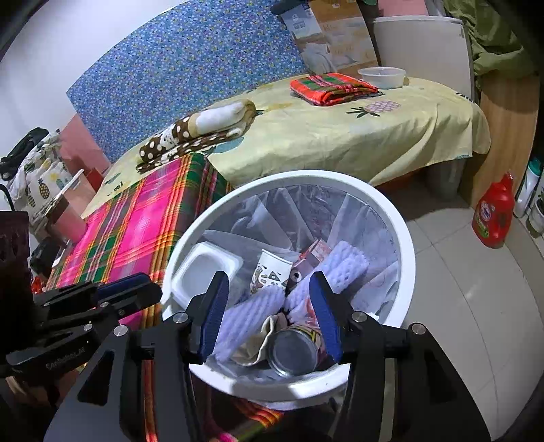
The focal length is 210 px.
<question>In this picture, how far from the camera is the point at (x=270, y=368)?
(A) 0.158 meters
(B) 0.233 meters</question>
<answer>(A) 0.158 meters</answer>
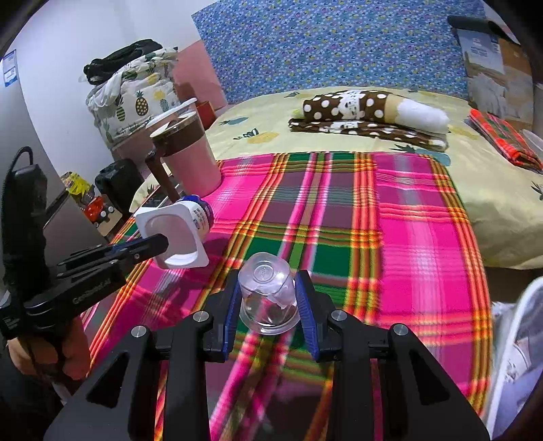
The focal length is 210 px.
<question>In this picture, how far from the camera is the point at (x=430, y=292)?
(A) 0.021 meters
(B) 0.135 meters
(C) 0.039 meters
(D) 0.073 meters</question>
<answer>(B) 0.135 meters</answer>
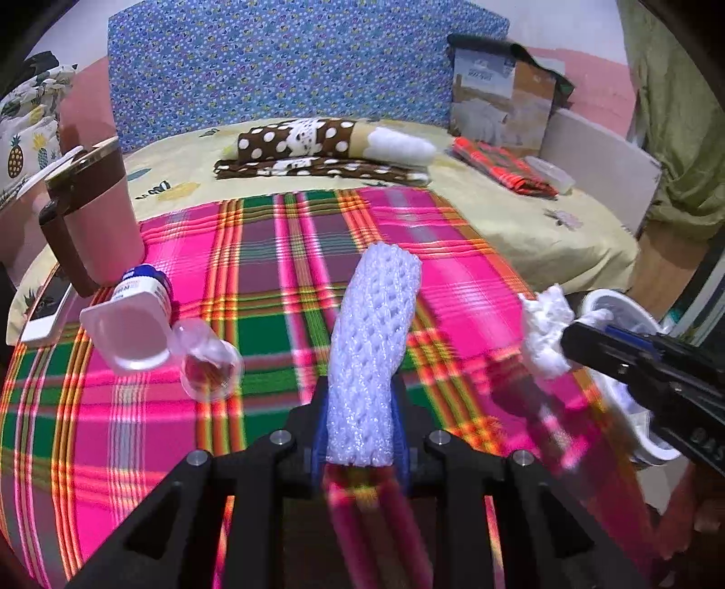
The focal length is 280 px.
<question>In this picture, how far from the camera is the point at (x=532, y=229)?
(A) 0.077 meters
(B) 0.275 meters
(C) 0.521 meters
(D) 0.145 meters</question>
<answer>(C) 0.521 meters</answer>
